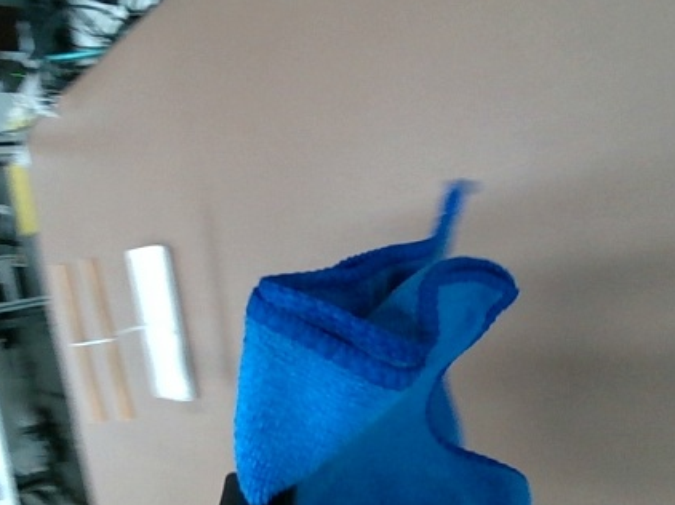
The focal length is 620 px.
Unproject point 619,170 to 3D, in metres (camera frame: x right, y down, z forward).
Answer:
(0.187, -0.054, 0.424)

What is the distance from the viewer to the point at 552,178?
45.7 cm

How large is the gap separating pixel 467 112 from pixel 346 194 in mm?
153

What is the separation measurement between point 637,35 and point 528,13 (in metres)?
0.079

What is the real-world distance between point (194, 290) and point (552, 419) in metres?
0.527

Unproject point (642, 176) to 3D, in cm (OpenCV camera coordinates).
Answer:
(19.8, -4.9, 41.5)

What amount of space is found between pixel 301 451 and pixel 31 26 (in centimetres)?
118.5

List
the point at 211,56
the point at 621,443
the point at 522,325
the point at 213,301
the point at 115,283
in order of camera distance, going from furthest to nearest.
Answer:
the point at 115,283 > the point at 213,301 > the point at 211,56 > the point at 522,325 > the point at 621,443

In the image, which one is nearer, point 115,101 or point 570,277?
point 570,277

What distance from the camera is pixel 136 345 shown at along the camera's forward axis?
1.024 metres

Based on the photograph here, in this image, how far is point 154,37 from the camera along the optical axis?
83.6 cm

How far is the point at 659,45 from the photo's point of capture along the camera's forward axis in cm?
39.7

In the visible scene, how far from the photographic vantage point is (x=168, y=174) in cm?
86.1

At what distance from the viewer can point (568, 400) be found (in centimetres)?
47.0

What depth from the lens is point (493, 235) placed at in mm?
497

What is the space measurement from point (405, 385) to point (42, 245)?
1352 mm

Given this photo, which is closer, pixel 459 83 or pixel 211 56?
pixel 459 83

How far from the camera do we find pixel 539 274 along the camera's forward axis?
47.4 centimetres

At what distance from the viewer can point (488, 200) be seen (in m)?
0.497

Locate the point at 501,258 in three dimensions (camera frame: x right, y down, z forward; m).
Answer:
(0.128, 0.005, 0.495)

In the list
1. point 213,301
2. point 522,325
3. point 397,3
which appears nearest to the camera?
point 522,325

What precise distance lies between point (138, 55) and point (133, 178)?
0.597 ft

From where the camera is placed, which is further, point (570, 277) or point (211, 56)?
point (211, 56)
